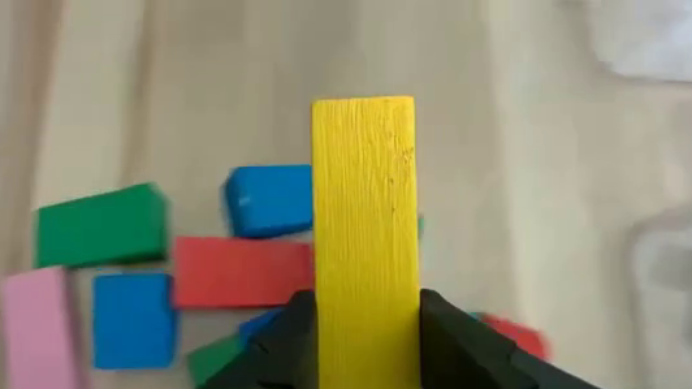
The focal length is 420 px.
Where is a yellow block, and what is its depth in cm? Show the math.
Pixel: (363, 128)
Edges: (316, 259), (416, 256)
Apparent size = sqrt((416 - 316)**2 + (259 - 256)**2) = 100 px
True size ~ 2.4 cm
Depth = focal length * true size / apparent size = 420 * 2.4 / 100 = 10.1 cm
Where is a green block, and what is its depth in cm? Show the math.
Pixel: (103, 228)
Edges: (36, 231), (165, 220)
Apparent size = sqrt((165 - 36)**2 + (231 - 220)**2) = 129 px
True size ~ 6.0 cm
Depth = focal length * true size / apparent size = 420 * 6.0 / 129 = 19.5 cm
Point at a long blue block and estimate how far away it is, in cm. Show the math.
Pixel: (268, 190)
Edges: (268, 167), (268, 237)
Apparent size = 237 - 167 = 70 px
True size ~ 3.2 cm
Depth = focal length * true size / apparent size = 420 * 3.2 / 70 = 19.2 cm
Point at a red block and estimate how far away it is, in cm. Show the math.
Pixel: (236, 272)
Edges: (243, 240), (243, 306)
Apparent size = 306 - 240 = 66 px
True size ~ 2.9 cm
Depth = focal length * true size / apparent size = 420 * 2.9 / 66 = 18.5 cm
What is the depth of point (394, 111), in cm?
10.2
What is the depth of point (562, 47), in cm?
25.1
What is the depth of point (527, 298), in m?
0.214
